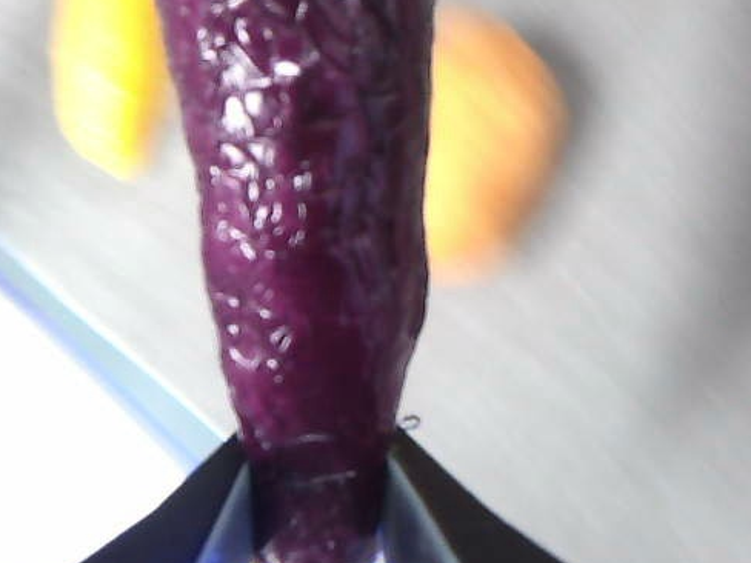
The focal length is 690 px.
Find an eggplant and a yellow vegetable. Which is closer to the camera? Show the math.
Eggplant: pixel (300, 42), depth ≈ 7.8 cm
Yellow vegetable: pixel (499, 116), depth ≈ 23.4 cm
Compare the depths: 7.8 < 23.4
Closer to the camera: eggplant
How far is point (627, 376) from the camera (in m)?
0.259
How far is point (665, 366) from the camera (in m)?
0.253
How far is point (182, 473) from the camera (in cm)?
35.6
